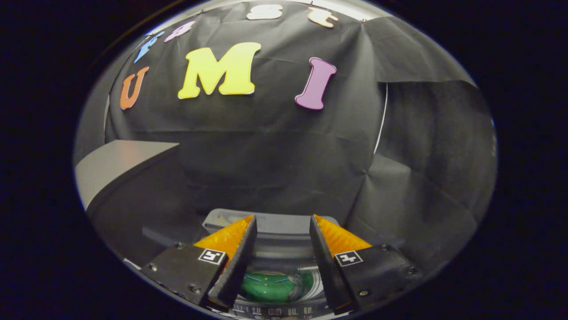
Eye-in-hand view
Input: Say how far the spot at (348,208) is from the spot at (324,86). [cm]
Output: approx. 73.4cm
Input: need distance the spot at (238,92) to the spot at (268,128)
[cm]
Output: approx. 23.7cm
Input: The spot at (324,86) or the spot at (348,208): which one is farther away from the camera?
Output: the spot at (348,208)
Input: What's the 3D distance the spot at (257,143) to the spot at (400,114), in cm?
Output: approx. 69.4cm
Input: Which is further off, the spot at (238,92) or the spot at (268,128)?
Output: the spot at (268,128)
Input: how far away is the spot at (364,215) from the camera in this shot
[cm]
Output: approx. 60.7cm
